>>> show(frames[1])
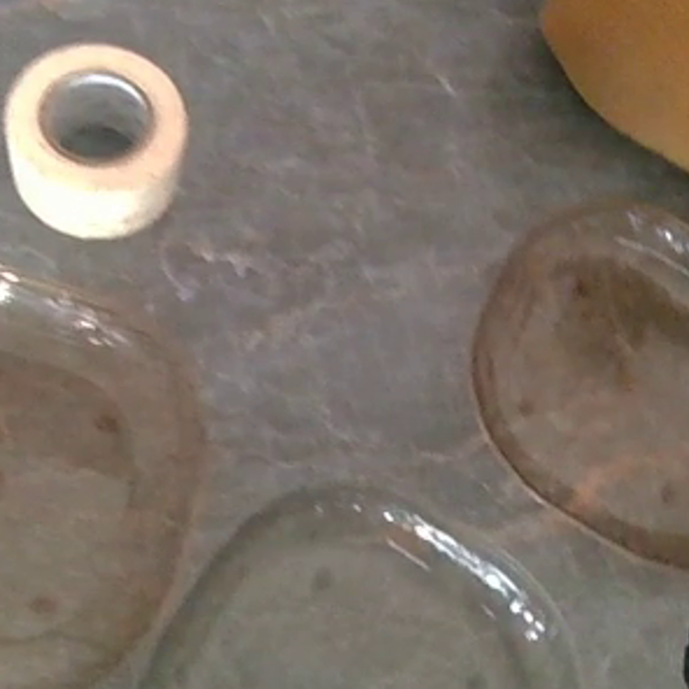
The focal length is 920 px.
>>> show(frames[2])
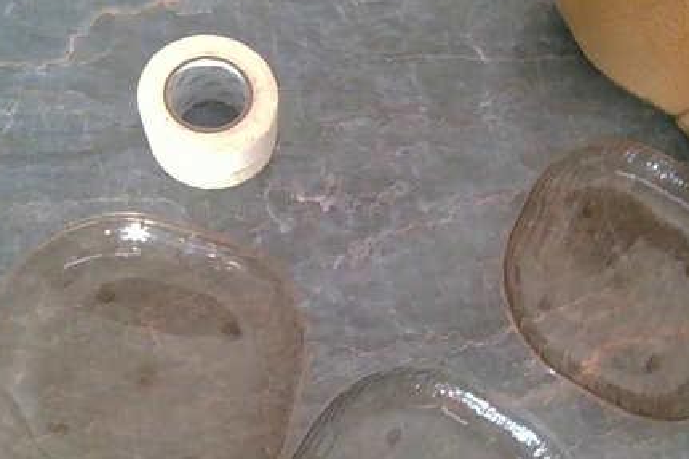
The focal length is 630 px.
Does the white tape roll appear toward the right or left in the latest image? left
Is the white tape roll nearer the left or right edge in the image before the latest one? left
